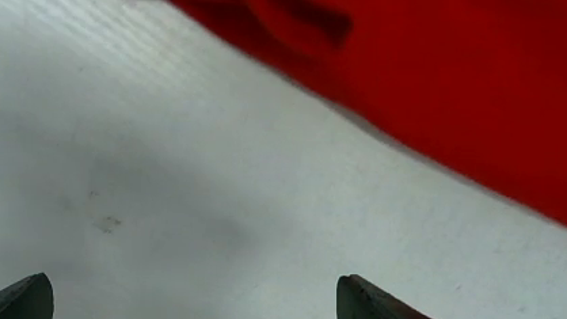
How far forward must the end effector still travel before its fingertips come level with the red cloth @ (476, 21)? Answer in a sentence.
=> The approach depth from the fingertips to the red cloth @ (476, 21) is about 10.2 cm.
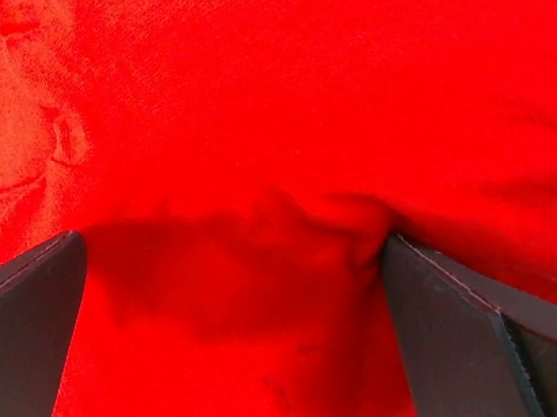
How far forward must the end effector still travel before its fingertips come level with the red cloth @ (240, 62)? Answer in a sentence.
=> The approach depth from the fingertips to the red cloth @ (240, 62) is about 3.9 cm.
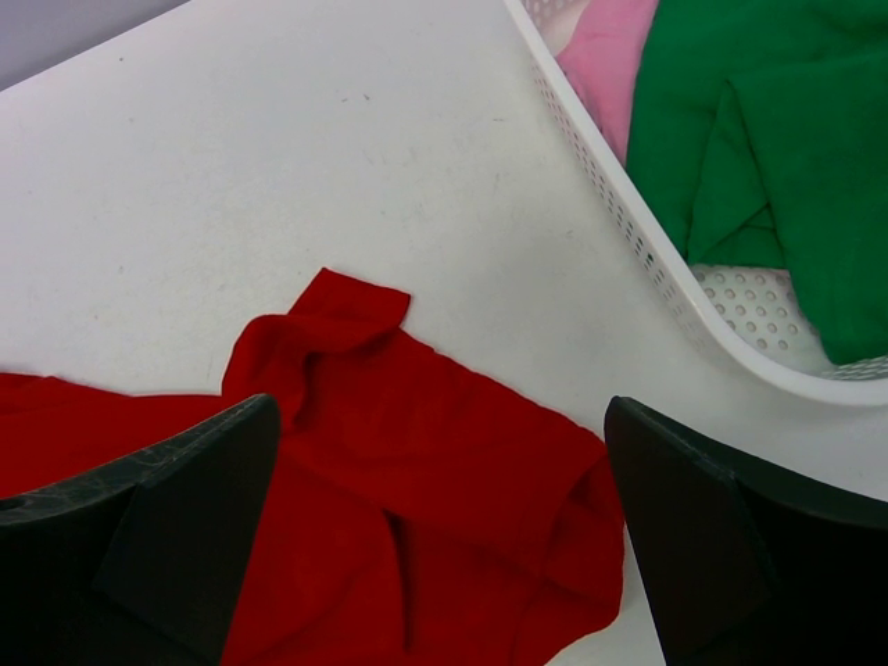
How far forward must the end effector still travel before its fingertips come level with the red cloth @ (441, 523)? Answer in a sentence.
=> The approach depth from the fingertips to the red cloth @ (441, 523) is about 3.2 cm.
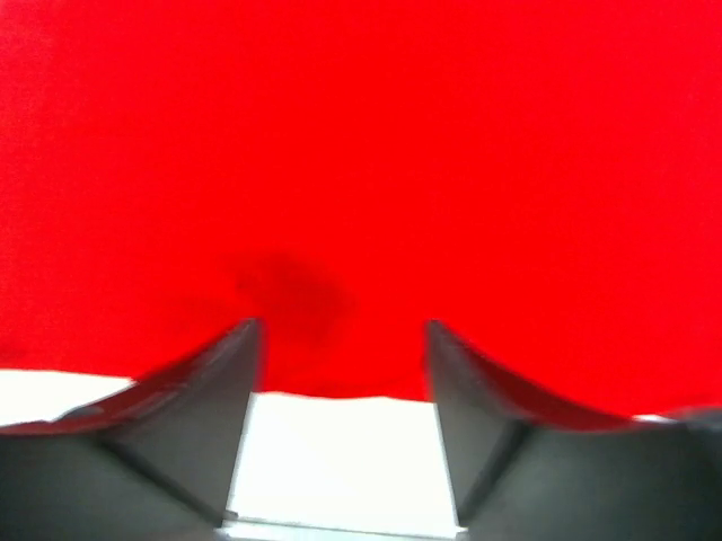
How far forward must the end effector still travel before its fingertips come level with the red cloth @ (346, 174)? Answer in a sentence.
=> The approach depth from the fingertips to the red cloth @ (346, 174) is about 7.9 cm.
